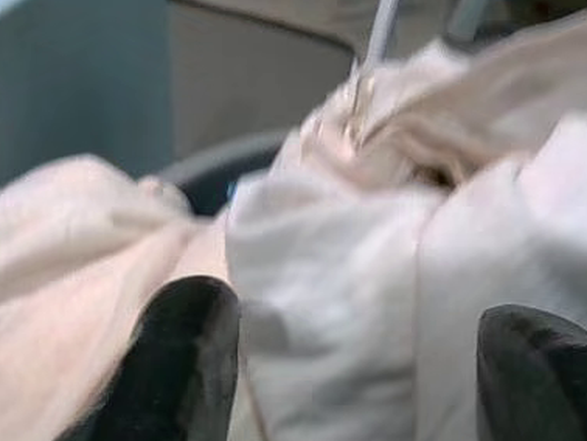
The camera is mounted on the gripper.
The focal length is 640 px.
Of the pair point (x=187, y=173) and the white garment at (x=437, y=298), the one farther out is point (x=187, y=173).
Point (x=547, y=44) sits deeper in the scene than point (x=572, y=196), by 37 mm.
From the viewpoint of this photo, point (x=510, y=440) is 87 mm away.
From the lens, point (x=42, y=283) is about 186 mm away.
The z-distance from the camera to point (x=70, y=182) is 231 mm.
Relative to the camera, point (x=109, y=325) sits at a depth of 165 mm.
